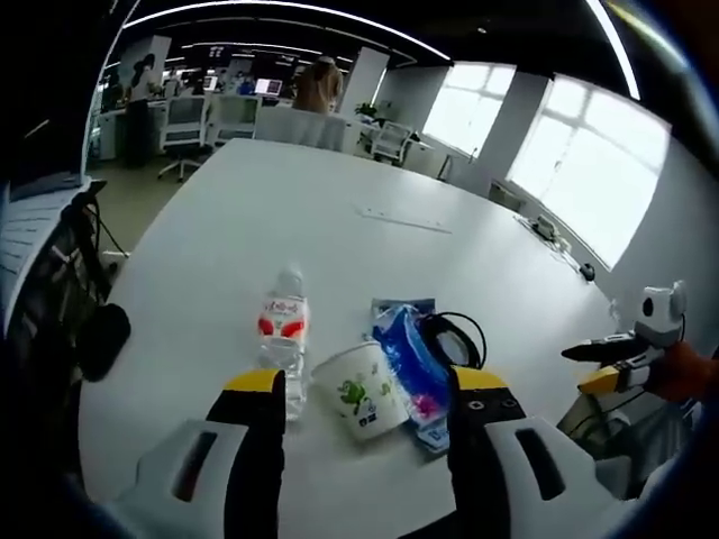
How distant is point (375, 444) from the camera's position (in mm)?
186

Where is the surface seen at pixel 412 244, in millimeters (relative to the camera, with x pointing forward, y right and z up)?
(521, 102, 52)

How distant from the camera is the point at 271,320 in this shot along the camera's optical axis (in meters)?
0.200

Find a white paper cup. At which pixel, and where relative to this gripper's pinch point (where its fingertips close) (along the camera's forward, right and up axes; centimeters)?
[362,390], offset (5.4, -0.1, -5.1)

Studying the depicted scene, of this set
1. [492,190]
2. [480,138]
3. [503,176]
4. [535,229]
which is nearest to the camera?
[535,229]

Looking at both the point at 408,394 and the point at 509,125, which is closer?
the point at 408,394

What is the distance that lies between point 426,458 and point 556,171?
119.14 inches

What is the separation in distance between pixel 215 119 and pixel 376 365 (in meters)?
2.768

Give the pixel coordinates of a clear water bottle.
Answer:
[283, 331]

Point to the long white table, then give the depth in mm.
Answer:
(281, 213), 442 mm

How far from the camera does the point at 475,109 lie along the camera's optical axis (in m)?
2.947

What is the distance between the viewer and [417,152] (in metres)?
3.285

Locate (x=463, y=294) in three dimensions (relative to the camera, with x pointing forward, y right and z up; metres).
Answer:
(0.437, 0.188, -0.053)

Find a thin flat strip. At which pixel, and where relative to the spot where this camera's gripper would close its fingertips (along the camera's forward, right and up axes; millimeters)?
(404, 219), offset (489, 102, 178)

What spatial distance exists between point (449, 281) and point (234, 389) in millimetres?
440

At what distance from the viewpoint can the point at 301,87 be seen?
2.005 meters

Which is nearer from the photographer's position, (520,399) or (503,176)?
(520,399)

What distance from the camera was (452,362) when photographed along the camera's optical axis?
260 mm

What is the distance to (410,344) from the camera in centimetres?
25.6

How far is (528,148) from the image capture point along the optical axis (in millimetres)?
2206

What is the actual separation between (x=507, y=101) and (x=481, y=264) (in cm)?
336.6
